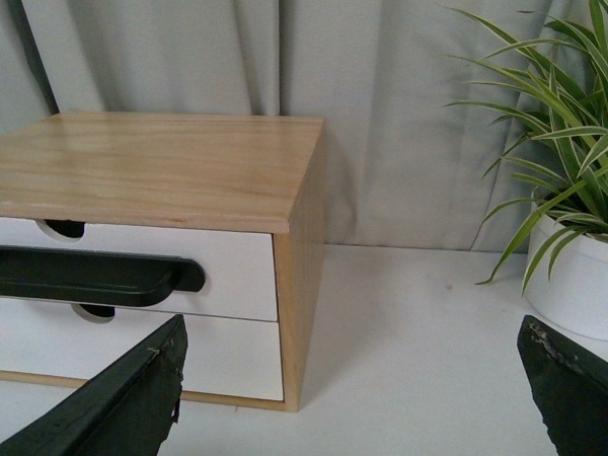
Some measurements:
Measure how far the surface at (467, 266) and the handle at (89, 275) are from each other. [cm] approx. 48.2cm
Measure how far the surface at (423, 118) and the surface at (435, 402) are from each other. [cm] approx. 33.4cm
Measure how far the surface at (29, 251) and the surface at (384, 146) are from each other. [cm] approx. 40.7cm
Measure how far the surface at (416, 34) and the surface at (256, 190) are from each other. [cm] approx. 29.7cm
